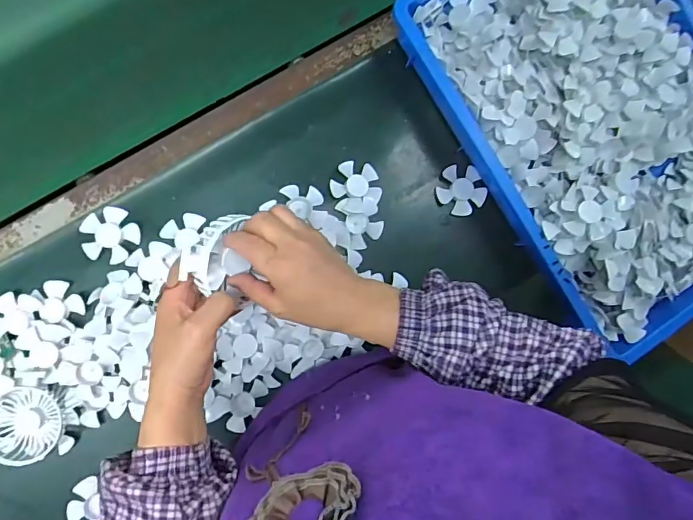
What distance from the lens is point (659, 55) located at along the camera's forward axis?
67.9 centimetres

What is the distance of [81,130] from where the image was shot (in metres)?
0.692

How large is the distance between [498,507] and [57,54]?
0.775 meters

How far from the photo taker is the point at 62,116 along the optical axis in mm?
683

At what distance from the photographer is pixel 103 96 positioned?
68.6 cm

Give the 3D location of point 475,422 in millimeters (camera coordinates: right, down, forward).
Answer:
(85, 108, 312)

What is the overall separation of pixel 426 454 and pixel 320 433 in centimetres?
11.4

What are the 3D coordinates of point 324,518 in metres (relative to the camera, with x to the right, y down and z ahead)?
(-0.012, 0.146, 0.264)

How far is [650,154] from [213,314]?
65.9 centimetres

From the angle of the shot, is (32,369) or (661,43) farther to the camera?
(661,43)

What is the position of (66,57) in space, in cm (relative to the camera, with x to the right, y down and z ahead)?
(-40.2, -29.0, 67.2)

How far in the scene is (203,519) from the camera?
0.371 metres

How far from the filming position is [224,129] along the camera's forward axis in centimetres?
65.5

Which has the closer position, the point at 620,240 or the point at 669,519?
the point at 669,519

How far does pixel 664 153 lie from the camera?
0.696 meters

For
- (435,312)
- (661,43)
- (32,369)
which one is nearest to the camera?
(435,312)

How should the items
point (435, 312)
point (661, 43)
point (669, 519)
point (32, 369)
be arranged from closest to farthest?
point (669, 519) → point (435, 312) → point (32, 369) → point (661, 43)

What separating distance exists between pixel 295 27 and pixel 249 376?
1.659 feet

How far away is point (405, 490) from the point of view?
0.279m

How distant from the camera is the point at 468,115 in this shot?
650 mm

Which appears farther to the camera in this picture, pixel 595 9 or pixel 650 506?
pixel 595 9

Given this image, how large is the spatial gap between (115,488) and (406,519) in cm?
23.4

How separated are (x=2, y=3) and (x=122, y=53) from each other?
0.543ft
